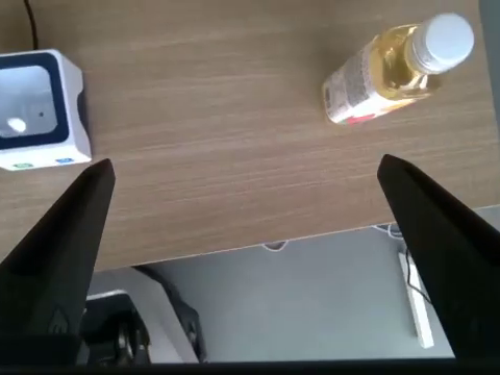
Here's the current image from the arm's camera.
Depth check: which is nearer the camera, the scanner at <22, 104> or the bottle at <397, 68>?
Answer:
The bottle sits closer.
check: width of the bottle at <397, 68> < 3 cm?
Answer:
no
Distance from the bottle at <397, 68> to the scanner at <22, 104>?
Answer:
Looks like 34.6 cm.
